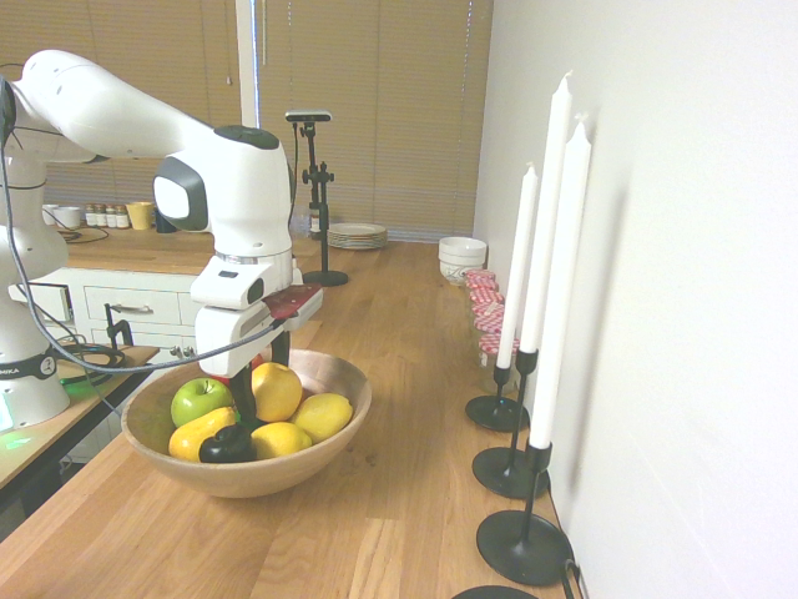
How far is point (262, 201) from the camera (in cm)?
51.5
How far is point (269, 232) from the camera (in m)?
0.536
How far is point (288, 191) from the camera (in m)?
0.543
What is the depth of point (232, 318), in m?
0.509
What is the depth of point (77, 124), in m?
0.633
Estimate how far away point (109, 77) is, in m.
0.651
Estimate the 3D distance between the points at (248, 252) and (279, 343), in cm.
17.2
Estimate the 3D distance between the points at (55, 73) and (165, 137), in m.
0.146
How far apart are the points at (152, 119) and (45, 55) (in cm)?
16.1
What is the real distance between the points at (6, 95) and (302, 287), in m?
0.491
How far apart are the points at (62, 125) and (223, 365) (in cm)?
41.1
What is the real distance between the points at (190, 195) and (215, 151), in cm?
5.9
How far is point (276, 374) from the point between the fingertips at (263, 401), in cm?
4.4
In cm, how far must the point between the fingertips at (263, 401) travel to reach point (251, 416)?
4.9
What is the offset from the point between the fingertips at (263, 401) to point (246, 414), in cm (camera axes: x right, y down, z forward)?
-0.8, 0.6, -5.0
